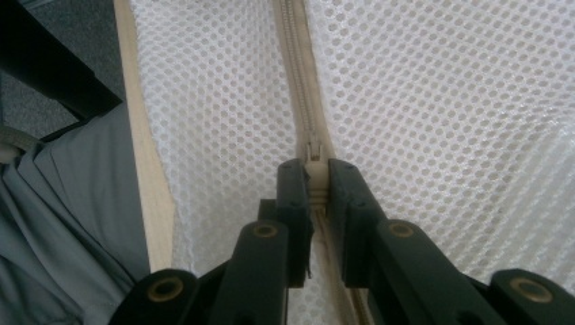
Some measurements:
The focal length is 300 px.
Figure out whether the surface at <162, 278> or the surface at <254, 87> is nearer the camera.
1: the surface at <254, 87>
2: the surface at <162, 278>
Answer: 2
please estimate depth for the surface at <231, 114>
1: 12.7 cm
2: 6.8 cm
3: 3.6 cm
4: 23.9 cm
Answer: 1
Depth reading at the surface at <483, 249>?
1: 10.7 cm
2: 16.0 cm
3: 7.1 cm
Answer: 1
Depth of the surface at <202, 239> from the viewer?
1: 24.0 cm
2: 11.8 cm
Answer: 2
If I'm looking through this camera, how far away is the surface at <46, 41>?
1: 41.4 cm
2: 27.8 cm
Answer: 2
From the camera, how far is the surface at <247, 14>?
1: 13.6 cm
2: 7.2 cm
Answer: 1
